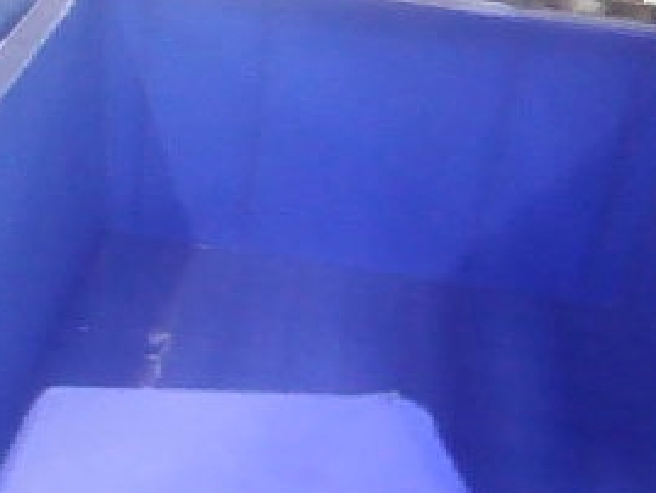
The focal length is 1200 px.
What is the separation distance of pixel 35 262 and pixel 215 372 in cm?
10.7

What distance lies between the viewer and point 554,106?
655mm

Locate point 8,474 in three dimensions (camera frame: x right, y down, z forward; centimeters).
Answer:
(-2.5, 1.8, 9.2)

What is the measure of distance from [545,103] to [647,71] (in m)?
0.052

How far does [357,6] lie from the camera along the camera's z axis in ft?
2.098

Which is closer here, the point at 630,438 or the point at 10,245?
the point at 10,245

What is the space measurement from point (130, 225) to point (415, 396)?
0.205 meters

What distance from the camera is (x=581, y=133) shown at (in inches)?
26.00

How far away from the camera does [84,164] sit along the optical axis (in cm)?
64.0

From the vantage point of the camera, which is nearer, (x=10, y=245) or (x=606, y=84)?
(x=10, y=245)

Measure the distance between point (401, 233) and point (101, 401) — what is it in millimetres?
591

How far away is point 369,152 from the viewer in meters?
0.674

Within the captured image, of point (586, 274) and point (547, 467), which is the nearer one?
point (547, 467)

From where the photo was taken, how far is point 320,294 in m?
0.678

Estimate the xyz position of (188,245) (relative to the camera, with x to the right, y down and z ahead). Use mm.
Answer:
(-82, -1, 705)

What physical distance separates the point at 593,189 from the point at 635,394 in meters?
0.118

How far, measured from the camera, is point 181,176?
0.688 metres

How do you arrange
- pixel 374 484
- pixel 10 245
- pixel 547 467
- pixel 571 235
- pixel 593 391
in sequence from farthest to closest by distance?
1. pixel 571 235
2. pixel 593 391
3. pixel 547 467
4. pixel 10 245
5. pixel 374 484

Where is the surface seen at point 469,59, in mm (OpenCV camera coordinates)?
(73, -98, 647)

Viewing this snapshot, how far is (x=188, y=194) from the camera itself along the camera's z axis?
692mm

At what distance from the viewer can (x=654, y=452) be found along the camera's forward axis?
0.577m

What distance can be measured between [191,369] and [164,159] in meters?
0.139

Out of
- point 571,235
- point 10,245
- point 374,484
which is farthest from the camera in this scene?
point 571,235
